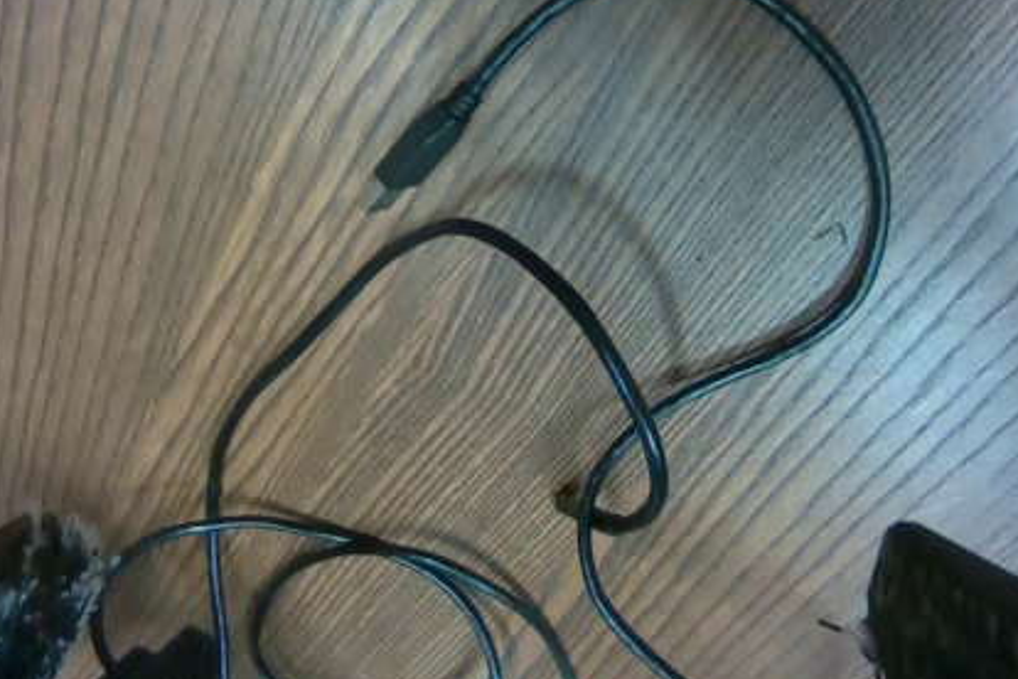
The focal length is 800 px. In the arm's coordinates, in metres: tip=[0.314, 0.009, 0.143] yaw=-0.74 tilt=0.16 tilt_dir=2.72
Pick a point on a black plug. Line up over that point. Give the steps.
Black plug: at (426, 143)
Where the gripper would land: (571, 148)
Error right in the image ~ -0.043 m
Error up in the image ~ -0.001 m
Image right, in the arm's axes = (cos(yaw), sin(yaw)) = (cos(-0.74), sin(-0.74)) = (0.738, -0.674)
Image up, in the arm's axes = (-sin(yaw), cos(yaw)) = (0.674, 0.738)
Move = error right * image right + error up * image up = -0.043 * (0.738, -0.674) + (-0.001) * (0.674, 0.738) = (-0.032, 0.028) m
New position = tip + move = (0.314, 0.009) + (-0.032, 0.028) = (0.282, 0.037) m
Distance to move = sqrt((-0.032)**2 + 0.028**2) = 0.043 m
Lined up already (within 0.02 m)? 0.043 >= 0.02, so no
